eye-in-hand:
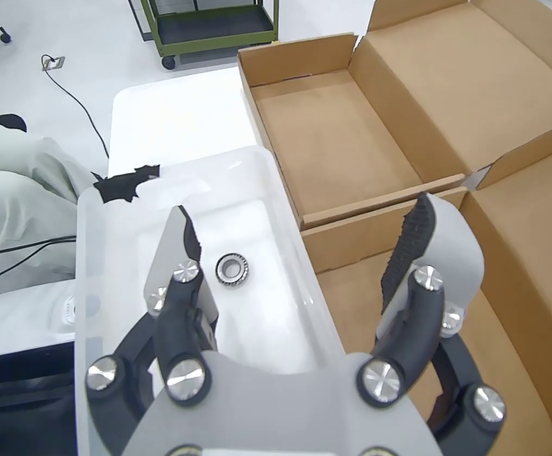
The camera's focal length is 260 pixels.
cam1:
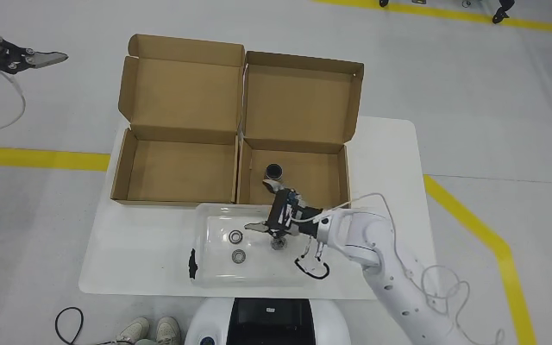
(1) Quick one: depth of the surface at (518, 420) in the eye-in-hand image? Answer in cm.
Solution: 23.7
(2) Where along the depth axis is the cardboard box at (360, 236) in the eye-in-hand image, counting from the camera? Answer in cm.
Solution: 27.8
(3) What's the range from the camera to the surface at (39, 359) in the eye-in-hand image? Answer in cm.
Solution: 53.4
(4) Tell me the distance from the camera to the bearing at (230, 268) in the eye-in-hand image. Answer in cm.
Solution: 31.9
